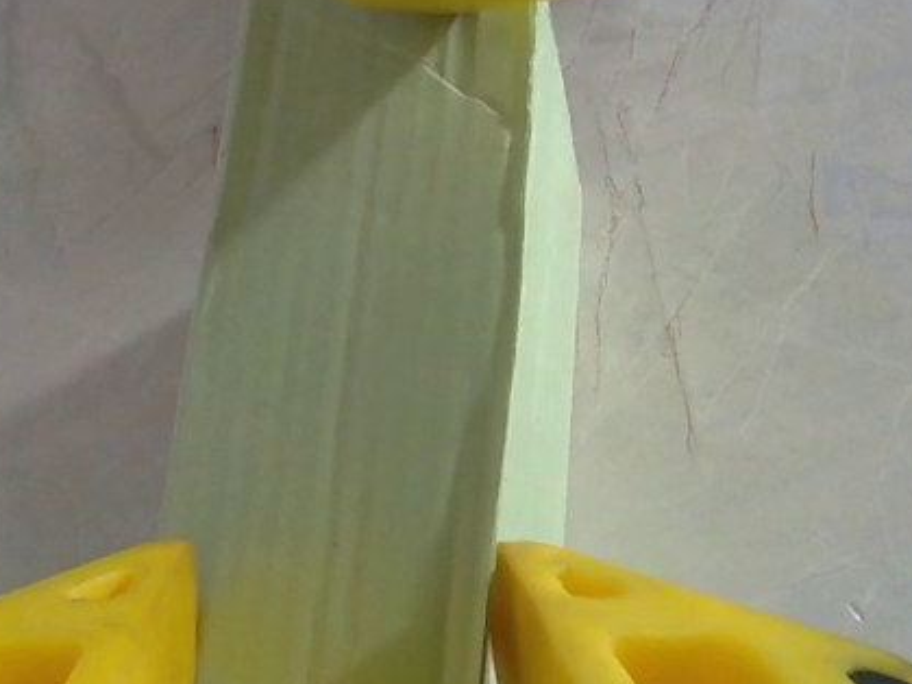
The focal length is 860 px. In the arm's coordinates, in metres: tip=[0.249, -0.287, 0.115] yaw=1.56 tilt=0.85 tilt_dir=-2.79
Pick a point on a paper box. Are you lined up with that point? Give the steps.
Paper box: at (351, 353)
Where the gripper would land if lowered straight down: (345, 592)
Error right in the image ≈ 0.003 m
Error up in the image ≈ 0.025 m
Image right, in the arm's axes = (cos(yaw), sin(yaw)) = (cos(1.56), sin(1.56)) = (0.011, 1.000)
Image up, in the arm's axes = (-sin(yaw), cos(yaw)) = (-1.000, 0.011)
Move = error right × image right + error up × image up = 0.003 × (0.011, 1.000) + 0.025 × (-1.000, 0.011) = (-0.025, 0.003) m
New position = tip + move = (0.249, -0.287) + (-0.025, 0.003) = (0.224, -0.284) m
Distance to move = √((-0.025)² + 0.003²) = 0.025 m
Lined up (within 0.02 m)? 0.025 ≥ 0.02, so no
